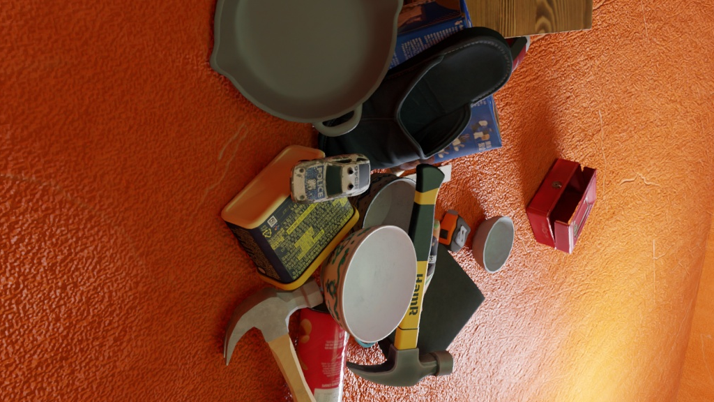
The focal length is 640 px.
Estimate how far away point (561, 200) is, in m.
1.281
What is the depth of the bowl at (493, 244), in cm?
116.4
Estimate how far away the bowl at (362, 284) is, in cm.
79.4
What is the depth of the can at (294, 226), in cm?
74.4
